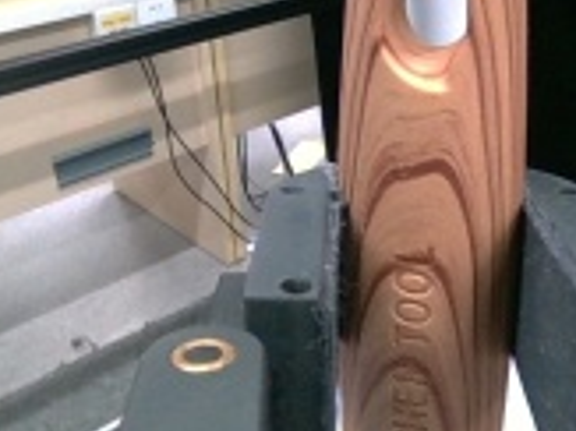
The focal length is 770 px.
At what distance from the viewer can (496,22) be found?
8.8 centimetres

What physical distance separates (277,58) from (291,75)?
6.2cm

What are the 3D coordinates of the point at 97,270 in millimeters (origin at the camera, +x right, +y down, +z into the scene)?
(-450, 129, 1866)

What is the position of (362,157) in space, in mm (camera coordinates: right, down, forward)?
(9, -7, 94)

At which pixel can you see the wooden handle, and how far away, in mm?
(429, 227), 94 mm

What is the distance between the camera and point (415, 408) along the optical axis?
105 mm

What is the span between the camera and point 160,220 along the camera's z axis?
2.045 m

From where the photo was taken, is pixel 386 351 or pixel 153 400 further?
pixel 386 351

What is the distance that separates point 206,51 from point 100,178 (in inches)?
13.33

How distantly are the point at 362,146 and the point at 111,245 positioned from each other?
6.286 feet

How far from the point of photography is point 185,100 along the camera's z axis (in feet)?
5.300

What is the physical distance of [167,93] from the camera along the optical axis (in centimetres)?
158.1

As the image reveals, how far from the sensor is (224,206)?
176.8 centimetres

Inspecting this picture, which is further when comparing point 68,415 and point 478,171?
point 68,415

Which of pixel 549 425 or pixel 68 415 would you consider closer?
pixel 549 425

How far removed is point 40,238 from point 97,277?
259 mm

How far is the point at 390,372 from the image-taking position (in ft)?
0.341

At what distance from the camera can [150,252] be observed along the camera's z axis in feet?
6.309
